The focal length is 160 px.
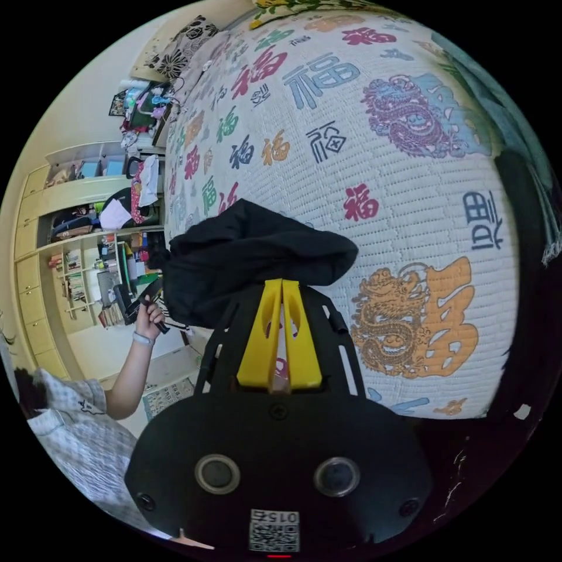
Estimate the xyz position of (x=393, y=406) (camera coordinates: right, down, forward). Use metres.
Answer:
(0.157, 0.167, 0.155)

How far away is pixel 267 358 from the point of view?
6.6cm

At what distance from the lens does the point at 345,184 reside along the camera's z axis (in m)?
0.149

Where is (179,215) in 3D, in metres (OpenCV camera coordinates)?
(-0.348, -0.240, 0.483)

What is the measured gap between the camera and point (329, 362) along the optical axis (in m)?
0.064

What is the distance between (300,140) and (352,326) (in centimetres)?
24.4

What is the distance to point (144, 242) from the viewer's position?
1453mm

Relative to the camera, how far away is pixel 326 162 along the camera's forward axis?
0.154 meters

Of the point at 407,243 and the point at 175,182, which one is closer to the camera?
the point at 407,243

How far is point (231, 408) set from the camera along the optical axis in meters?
0.044

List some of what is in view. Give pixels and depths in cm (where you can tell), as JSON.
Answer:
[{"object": "short sleeve", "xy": [252, 257]}, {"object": "bed cover", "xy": [409, 175], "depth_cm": 10.6}]

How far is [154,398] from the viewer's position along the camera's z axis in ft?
3.611

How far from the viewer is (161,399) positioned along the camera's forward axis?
1.099m

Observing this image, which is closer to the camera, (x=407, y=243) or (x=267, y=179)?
(x=407, y=243)

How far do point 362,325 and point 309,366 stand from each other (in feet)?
0.451

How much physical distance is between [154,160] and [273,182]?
50.86 inches

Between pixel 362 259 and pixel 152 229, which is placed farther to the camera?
pixel 152 229

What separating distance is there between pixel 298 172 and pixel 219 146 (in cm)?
24.2
